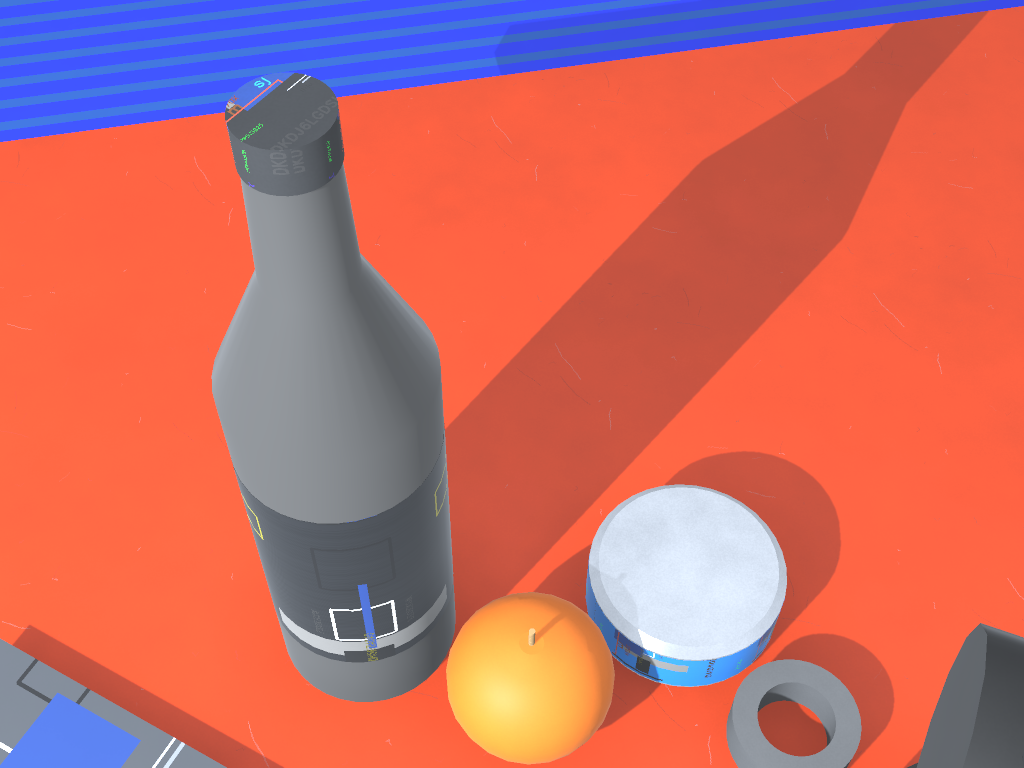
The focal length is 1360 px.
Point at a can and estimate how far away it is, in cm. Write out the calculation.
Pixel: (685, 584)
Endpoints: (649, 678), (717, 491)
Span in pixels = √((717 − 649)² + (678 − 491)²) = 199 px
Actual span ≈ 8.7 cm
Depth = focal length × actual span ÷ span in pixels = 1360 × 8.7 ÷ 199 = 59.5 cm
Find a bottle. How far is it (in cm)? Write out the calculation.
Pixel: (333, 413)
Endpoints: (220, 417), (438, 355)
Span in pixels = √((438 − 220)² + (417 − 355)²) = 227 px
Actual span ≈ 7.3 cm
Depth = focal length × actual span ÷ span in pixels = 1360 × 7.3 ÷ 227 = 43.7 cm
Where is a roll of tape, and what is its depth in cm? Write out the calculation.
Pixel: (800, 690)
Endpoints: (729, 713), (858, 713)
Span in pixels = 858 − 729 = 129 px
Actual span ≈ 5.3 cm
Depth = focal length × actual span ÷ span in pixels = 1360 × 5.3 ÷ 129 = 55.9 cm
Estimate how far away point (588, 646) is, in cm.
53.7
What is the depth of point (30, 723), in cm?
56.5
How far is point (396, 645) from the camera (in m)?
0.546
